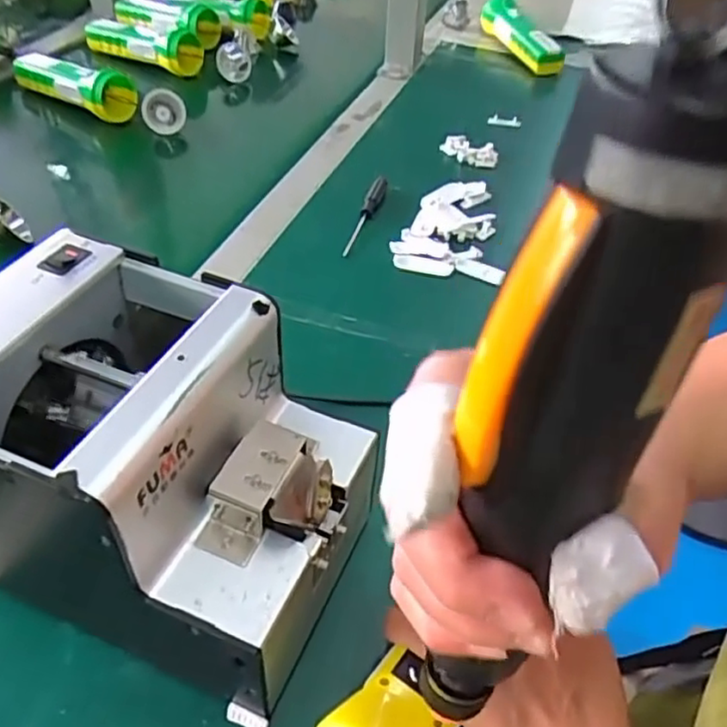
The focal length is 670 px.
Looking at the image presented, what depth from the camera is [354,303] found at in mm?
526

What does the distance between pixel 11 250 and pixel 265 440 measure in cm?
38.9

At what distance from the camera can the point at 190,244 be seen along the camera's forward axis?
40.19 inches

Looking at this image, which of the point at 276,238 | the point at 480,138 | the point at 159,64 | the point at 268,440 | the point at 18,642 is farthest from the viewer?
the point at 159,64

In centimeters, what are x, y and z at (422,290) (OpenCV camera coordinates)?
(4.8, -5.8, 54.6)

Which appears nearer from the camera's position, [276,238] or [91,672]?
[91,672]

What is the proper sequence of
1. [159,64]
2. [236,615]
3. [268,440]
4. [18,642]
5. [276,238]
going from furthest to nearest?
[159,64] → [276,238] → [18,642] → [268,440] → [236,615]

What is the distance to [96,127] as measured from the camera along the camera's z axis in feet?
2.45

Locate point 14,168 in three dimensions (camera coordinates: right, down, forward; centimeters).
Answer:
(-45.8, -25.4, 88.7)

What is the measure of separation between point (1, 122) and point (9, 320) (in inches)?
26.58

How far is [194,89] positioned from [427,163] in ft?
1.08

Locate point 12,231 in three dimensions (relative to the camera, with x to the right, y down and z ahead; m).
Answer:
(-0.287, -0.106, 0.551)

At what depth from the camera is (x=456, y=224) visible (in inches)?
23.79

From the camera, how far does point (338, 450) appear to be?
338 millimetres

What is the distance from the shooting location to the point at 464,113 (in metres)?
0.76

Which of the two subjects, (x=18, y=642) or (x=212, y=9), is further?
(x=212, y=9)

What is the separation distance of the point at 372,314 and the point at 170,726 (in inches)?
12.35

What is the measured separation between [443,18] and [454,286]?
575mm

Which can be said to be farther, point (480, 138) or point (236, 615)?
point (480, 138)

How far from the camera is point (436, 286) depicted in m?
0.55

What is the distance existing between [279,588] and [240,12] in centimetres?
80.0

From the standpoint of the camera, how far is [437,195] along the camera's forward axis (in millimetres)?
643

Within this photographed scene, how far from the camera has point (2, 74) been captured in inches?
30.43
